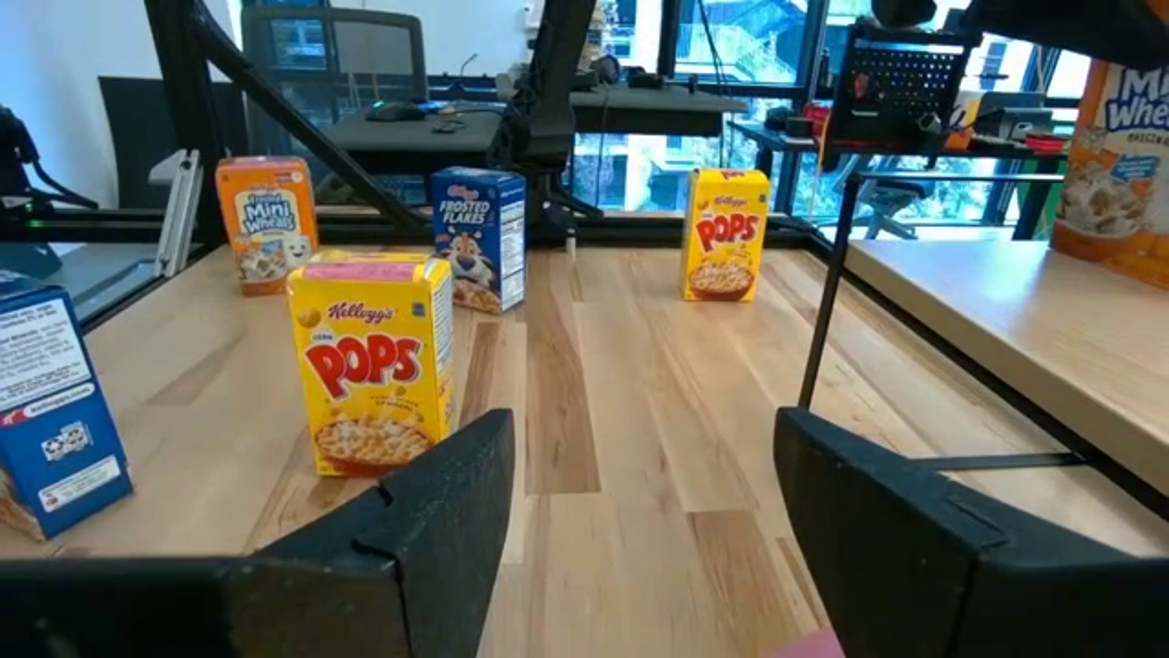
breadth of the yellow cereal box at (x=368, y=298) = 7.8 cm
